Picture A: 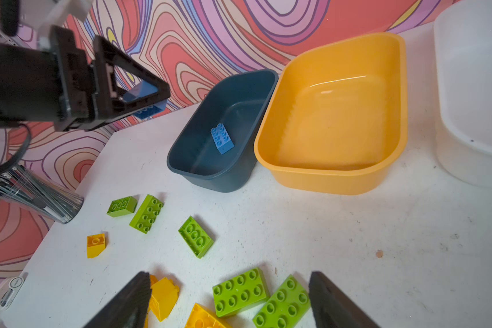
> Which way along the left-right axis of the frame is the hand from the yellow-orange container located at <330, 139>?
Left
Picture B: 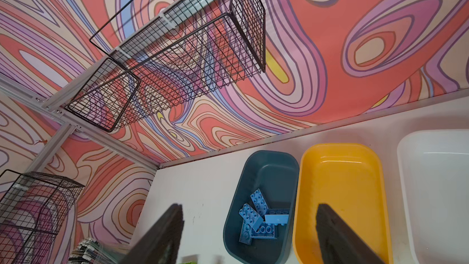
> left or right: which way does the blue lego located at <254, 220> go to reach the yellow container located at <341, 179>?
Right
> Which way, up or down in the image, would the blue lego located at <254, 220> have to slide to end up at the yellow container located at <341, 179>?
Up
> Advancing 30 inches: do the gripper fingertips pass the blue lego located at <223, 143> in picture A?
Yes
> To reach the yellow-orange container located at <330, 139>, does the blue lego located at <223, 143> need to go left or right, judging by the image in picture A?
Right
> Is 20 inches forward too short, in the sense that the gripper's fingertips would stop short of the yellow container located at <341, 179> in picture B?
No
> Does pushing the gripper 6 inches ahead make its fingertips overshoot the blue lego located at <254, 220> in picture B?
No
